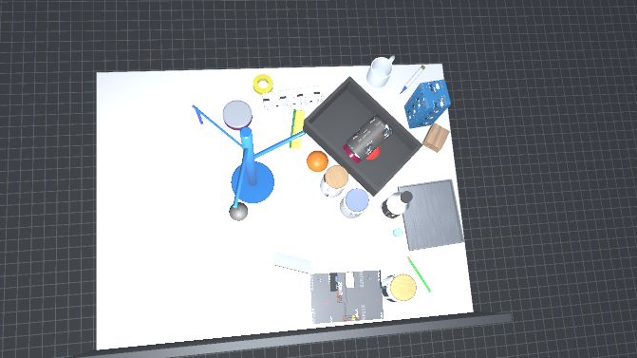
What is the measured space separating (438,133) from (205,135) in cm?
69.2

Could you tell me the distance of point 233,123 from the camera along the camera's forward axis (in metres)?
1.675

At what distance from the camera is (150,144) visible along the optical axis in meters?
1.678

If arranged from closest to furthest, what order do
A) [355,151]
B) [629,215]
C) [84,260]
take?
[355,151] → [84,260] → [629,215]

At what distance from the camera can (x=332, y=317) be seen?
1.585 m

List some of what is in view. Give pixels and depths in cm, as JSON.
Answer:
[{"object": "block", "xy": [436, 138], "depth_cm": 170.8}, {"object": "jar", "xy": [367, 139], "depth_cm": 158.7}]

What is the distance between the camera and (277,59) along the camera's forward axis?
102.46 inches

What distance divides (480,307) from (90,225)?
5.482ft

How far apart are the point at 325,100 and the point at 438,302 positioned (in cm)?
67.8

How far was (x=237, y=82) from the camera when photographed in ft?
5.706

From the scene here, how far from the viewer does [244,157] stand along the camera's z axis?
4.072 feet

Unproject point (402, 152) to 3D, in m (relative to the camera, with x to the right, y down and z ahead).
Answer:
(0.256, -0.081, 1.734)

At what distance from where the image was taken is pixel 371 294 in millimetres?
1607

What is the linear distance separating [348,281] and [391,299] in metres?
0.132

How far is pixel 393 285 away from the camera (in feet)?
4.968

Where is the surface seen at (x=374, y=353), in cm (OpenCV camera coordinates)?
(23.4, 72.8, 236.9)

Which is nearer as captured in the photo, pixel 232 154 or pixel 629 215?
pixel 232 154

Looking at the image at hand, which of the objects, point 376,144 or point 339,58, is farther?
point 339,58
